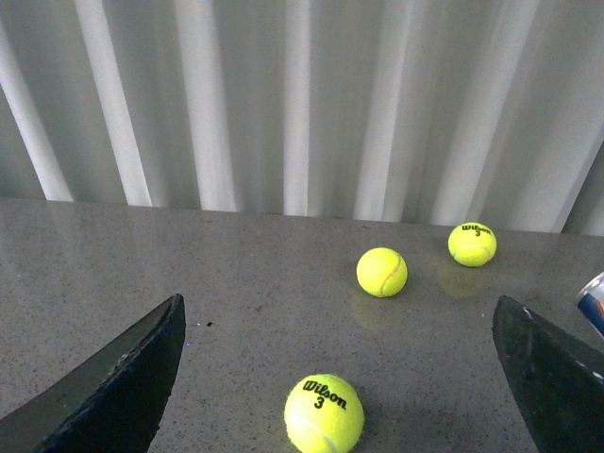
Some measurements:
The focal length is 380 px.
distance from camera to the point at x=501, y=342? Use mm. 96 mm from the camera.
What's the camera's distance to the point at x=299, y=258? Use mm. I'd estimate 583 mm.
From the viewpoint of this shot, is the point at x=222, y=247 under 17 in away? Nope
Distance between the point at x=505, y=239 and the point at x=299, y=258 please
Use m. Looks like 0.37 m.
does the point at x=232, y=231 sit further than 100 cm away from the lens Nope
